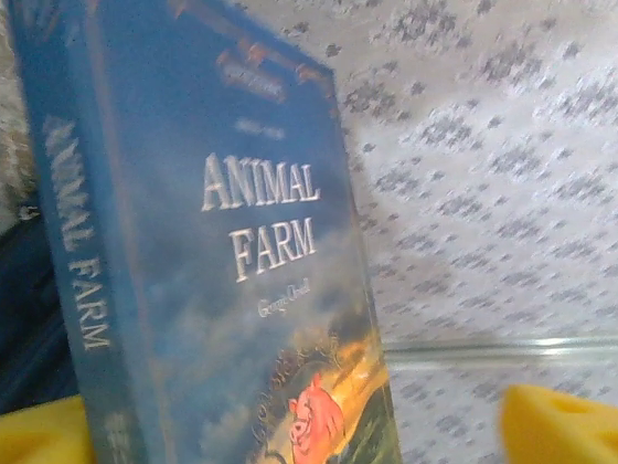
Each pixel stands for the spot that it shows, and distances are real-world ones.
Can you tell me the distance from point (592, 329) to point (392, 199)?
1.494 ft

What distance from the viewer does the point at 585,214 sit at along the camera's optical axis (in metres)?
0.510

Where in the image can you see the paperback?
(237, 256)

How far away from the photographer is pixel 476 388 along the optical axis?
76.9cm

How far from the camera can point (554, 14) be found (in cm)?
34.8

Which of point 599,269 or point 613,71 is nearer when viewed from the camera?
point 613,71

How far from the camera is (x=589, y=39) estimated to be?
1.173 ft

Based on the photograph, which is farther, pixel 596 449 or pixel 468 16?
pixel 468 16

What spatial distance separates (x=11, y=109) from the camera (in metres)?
0.260

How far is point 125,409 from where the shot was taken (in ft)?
0.212

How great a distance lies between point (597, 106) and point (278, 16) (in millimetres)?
305

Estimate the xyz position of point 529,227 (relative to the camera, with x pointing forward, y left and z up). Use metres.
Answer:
(0.539, -0.277, 0.006)

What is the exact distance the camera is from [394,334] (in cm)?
81.9

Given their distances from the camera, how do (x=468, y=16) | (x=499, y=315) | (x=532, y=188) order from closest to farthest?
(x=468, y=16) → (x=532, y=188) → (x=499, y=315)

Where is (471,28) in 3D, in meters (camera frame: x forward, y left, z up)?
(0.365, -0.137, 0.171)

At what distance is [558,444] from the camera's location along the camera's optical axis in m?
0.071

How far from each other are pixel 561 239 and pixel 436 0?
0.355 metres

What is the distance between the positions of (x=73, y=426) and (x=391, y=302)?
693 millimetres
